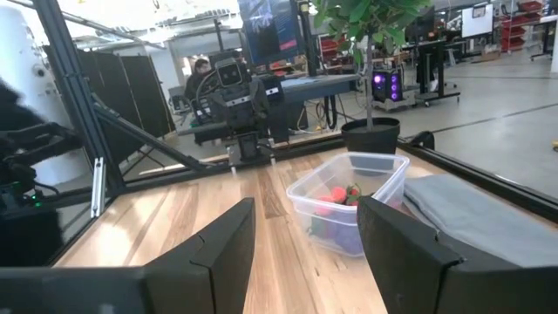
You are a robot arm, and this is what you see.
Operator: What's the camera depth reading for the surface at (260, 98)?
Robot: 56.9 centimeters
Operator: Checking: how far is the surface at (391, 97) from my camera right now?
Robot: 462.3 centimeters
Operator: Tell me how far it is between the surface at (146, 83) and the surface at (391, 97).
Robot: 385.9 centimeters
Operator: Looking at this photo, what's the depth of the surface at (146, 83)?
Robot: 430.6 centimeters
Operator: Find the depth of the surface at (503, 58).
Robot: 571.1 centimeters
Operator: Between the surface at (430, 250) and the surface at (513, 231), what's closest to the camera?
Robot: the surface at (430, 250)
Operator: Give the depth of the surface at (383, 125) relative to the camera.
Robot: 62.0 centimeters
